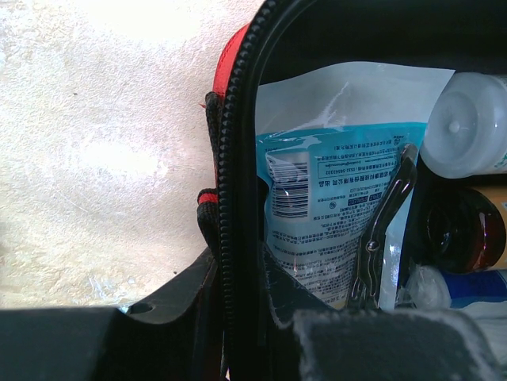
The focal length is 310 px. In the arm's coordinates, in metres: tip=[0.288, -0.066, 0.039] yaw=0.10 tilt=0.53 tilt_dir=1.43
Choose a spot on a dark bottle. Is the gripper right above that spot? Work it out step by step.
Dark bottle: at (459, 230)
Spot straight below the gripper: (241, 244)
Gap right in the picture ≈ 0.109 m
Gap up in the picture ≈ 0.004 m
Picture right, in the arm's axes = (cos(yaw), sin(yaw)) = (cos(0.10), sin(0.10)) = (0.995, 0.100)
Picture up, in the arm's axes = (-sin(yaw), cos(yaw)) = (-0.100, 0.995)
Move = gap right × picture right + gap up × picture up = 0.109 × (0.995, 0.100) + 0.004 × (-0.100, 0.995) = (0.108, 0.015) m
New position = tip + move = (0.288, -0.066) + (0.108, 0.015) = (0.396, -0.051) m
Distance to move = √(0.108² + 0.015²) = 0.109 m
Lined up (within 0.02 m)? 0.109 ≥ 0.02, so no
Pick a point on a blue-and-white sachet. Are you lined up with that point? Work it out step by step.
Blue-and-white sachet: at (325, 198)
Spot straight below the gripper: (241, 244)
Gap right in the picture ≈ 0.039 m
Gap up in the picture ≈ 0.023 m
Picture right, in the arm's axes = (cos(yaw), sin(yaw)) = (cos(0.10), sin(0.10)) = (0.995, 0.100)
Picture up, in the arm's axes = (-sin(yaw), cos(yaw)) = (-0.100, 0.995)
Move = gap right × picture right + gap up × picture up = 0.039 × (0.995, 0.100) + 0.023 × (-0.100, 0.995) = (0.037, 0.027) m
New position = tip + move = (0.288, -0.066) + (0.037, 0.027) = (0.325, -0.039) m
Distance to move = √(0.037² + 0.027²) = 0.046 m
Lined up (within 0.02 m)? 0.046 ≥ 0.02, so no
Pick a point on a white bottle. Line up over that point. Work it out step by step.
White bottle: at (467, 123)
Spot straight below the gripper: (241, 244)
Gap right in the picture ≈ 0.105 m
Gap up in the picture ≈ 0.057 m
Picture right, in the arm's axes = (cos(yaw), sin(yaw)) = (cos(0.10), sin(0.10)) = (0.995, 0.100)
Picture up, in the arm's axes = (-sin(yaw), cos(yaw)) = (-0.100, 0.995)
Move = gap right × picture right + gap up × picture up = 0.105 × (0.995, 0.100) + 0.057 × (-0.100, 0.995) = (0.099, 0.067) m
New position = tip + move = (0.288, -0.066) + (0.099, 0.067) = (0.387, 0.001) m
Distance to move = √(0.099² + 0.067²) = 0.120 m
Lined up before the move (within 0.02 m)? 0.120 ≥ 0.02, so no
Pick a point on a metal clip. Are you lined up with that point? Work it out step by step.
Metal clip: at (386, 226)
Spot straight below the gripper: (241, 244)
Gap right in the picture ≈ 0.074 m
Gap up in the picture ≈ 0.005 m
Picture right, in the arm's axes = (cos(yaw), sin(yaw)) = (cos(0.10), sin(0.10)) = (0.995, 0.100)
Picture up, in the arm's axes = (-sin(yaw), cos(yaw)) = (-0.100, 0.995)
Move = gap right × picture right + gap up × picture up = 0.074 × (0.995, 0.100) + 0.005 × (-0.100, 0.995) = (0.073, 0.012) m
New position = tip + move = (0.288, -0.066) + (0.073, 0.012) = (0.361, -0.054) m
Distance to move = √(0.073² + 0.012²) = 0.074 m
Lined up (within 0.02 m)? 0.074 ≥ 0.02, so no
